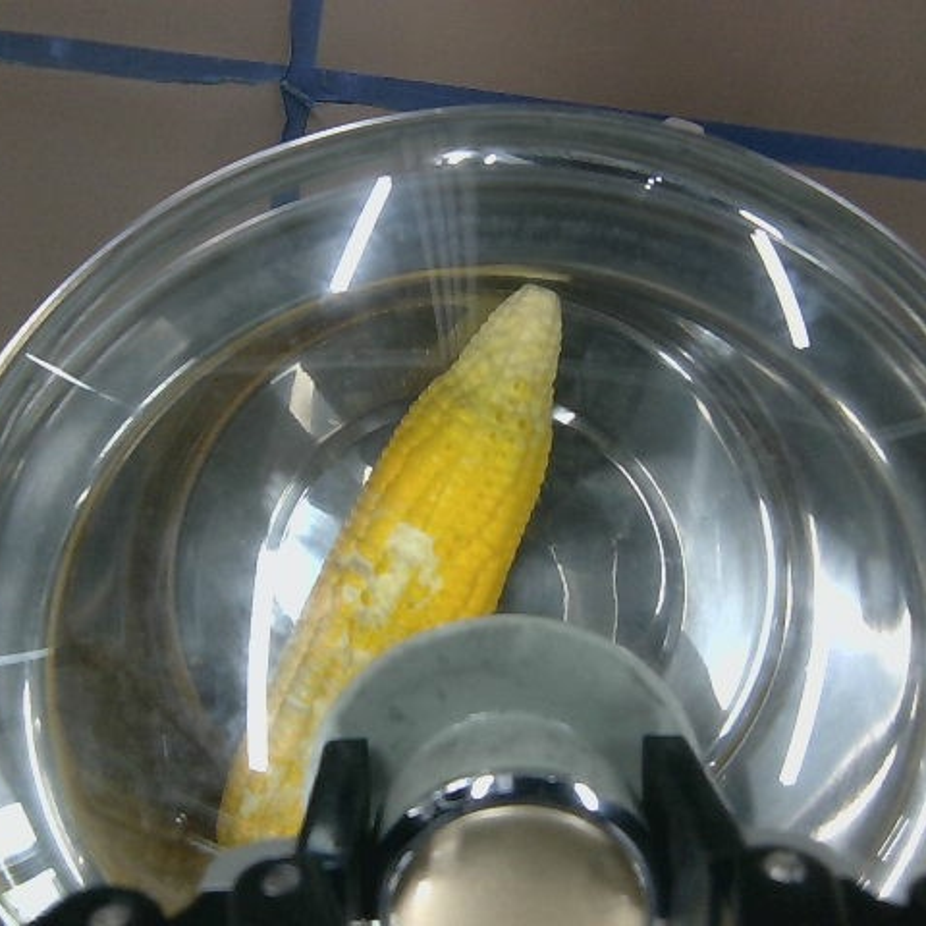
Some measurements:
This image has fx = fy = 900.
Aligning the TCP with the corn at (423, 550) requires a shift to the left.
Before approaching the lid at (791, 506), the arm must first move 8.7 centimeters to the right and 3.7 centimeters up.
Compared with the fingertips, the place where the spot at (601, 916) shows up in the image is lower.
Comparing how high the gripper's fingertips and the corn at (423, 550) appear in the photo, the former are lower.
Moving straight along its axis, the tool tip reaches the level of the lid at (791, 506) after 9.8 centimeters.
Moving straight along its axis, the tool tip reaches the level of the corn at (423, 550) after 6.9 centimeters.
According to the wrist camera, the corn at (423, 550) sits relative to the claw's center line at 2.9 centimeters up.
